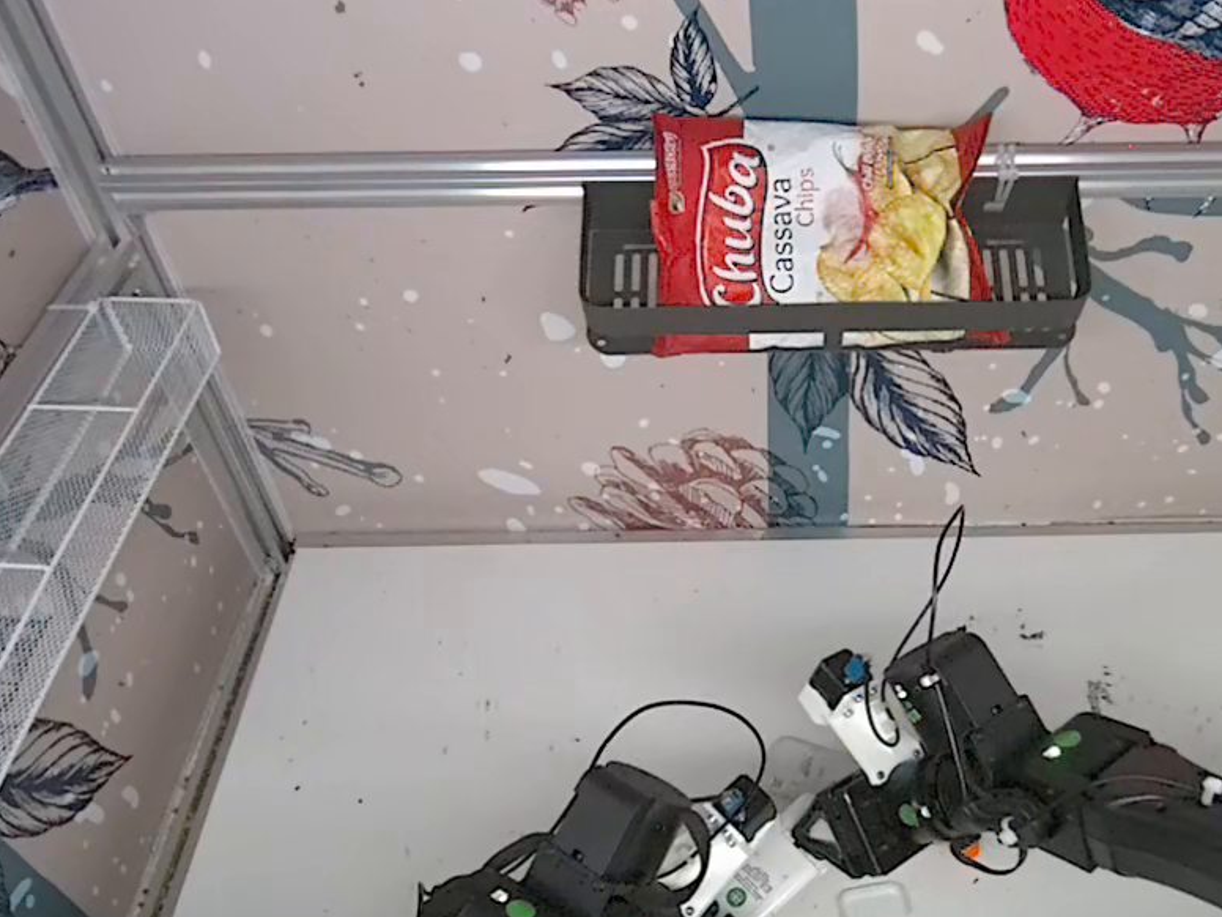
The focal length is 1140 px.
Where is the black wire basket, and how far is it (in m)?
(1040, 257), 0.960 m
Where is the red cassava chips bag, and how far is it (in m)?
(751, 213), 0.885 m
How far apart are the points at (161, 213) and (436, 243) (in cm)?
23.3
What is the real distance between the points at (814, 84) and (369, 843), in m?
0.745
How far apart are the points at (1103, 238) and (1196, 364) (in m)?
0.184
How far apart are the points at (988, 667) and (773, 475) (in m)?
0.583
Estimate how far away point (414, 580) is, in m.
1.230
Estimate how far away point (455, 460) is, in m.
1.210
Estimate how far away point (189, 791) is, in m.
1.095
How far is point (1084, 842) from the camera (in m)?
0.626
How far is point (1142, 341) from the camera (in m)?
1.108
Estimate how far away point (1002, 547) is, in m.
1.258
